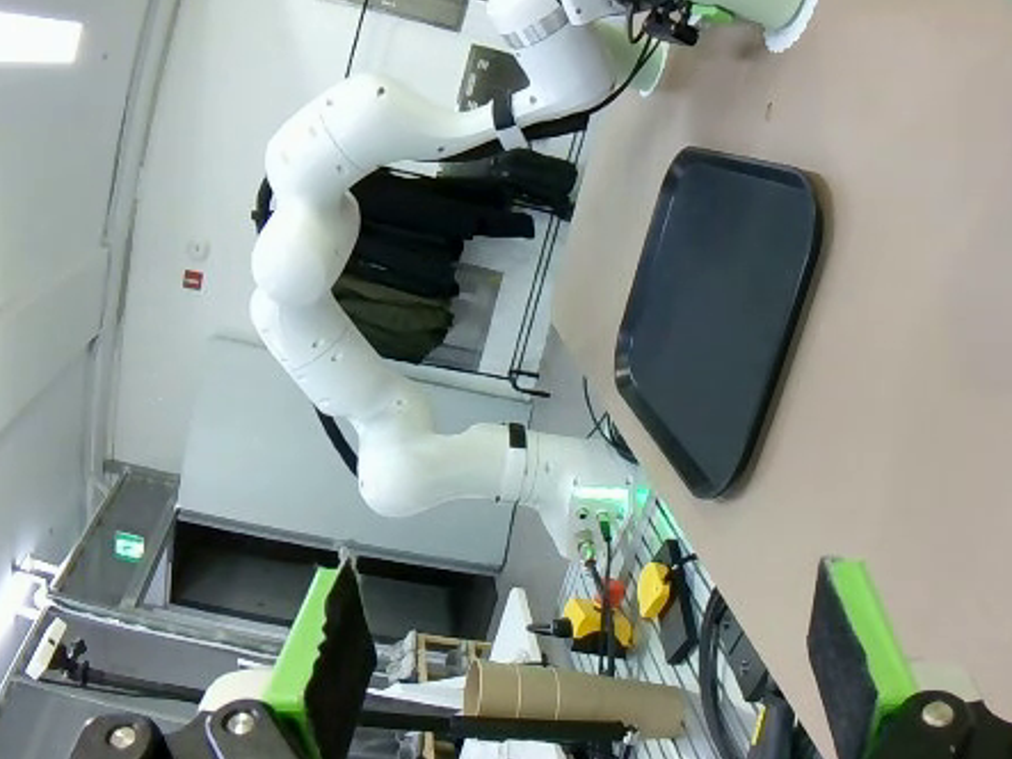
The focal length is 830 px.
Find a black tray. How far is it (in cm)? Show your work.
Position in the image: (729, 257)
Endpoints: (669, 461), (758, 160)
Apparent size = sqrt((758 - 669)^2 + (461 - 160)^2) = 314 px
True size: about 26.6 cm
Depth = focal length * true size / apparent size = 830 * 26.6 / 314 = 70.3 cm
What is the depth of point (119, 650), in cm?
334.3
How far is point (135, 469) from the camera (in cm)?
453.8
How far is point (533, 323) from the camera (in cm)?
469.8
